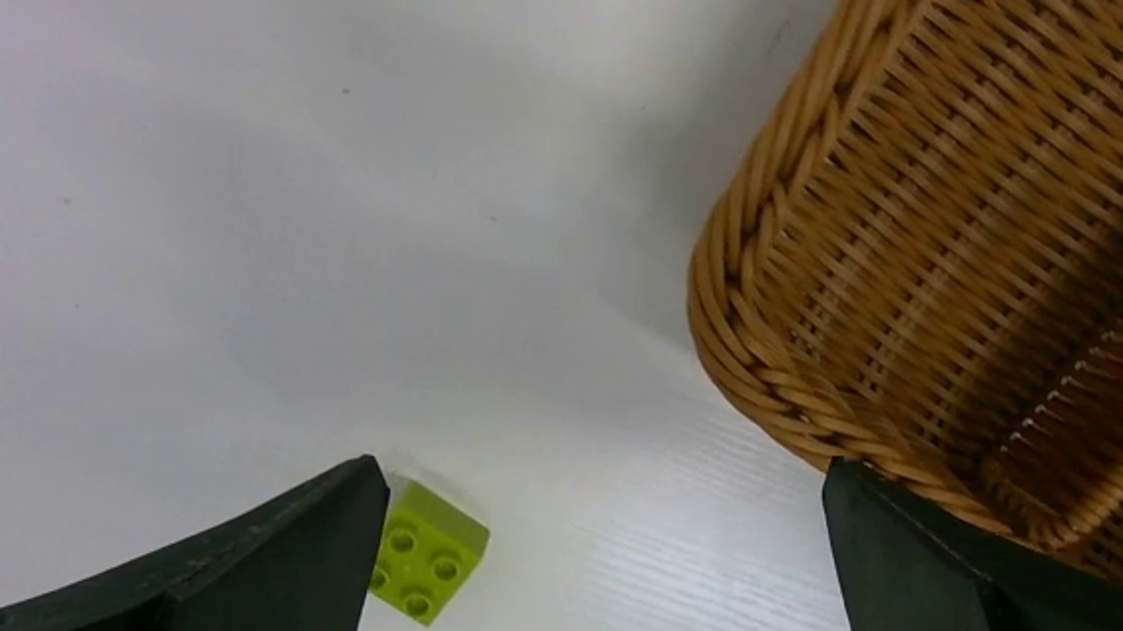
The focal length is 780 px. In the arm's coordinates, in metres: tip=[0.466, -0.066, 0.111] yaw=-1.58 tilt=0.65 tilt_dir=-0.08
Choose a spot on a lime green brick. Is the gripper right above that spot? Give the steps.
Lime green brick: at (433, 544)
Spot straight below the gripper: (596, 366)
Offset right in the picture ≈ -0.052 m
Offset up in the picture ≈ -0.052 m
Picture right, in the arm's axes = (cos(yaw), sin(yaw)) = (cos(-1.58), sin(-1.58)) = (-0.009, -1.000)
Picture up, in the arm's axes = (-sin(yaw), cos(yaw)) = (1.000, -0.009)
Move = offset right × picture right + offset up × picture up = -0.052 × (-0.009, -1.000) + (-0.052) × (1.000, -0.009) = (-0.052, 0.052) m
Target = tip + move = (0.466, -0.066) + (-0.052, 0.052) = (0.414, -0.014) m
Distance to move = √((-0.052)² + 0.052²) = 0.074 m
Lined up (within 0.02 m)? 0.074 ≥ 0.02, so no
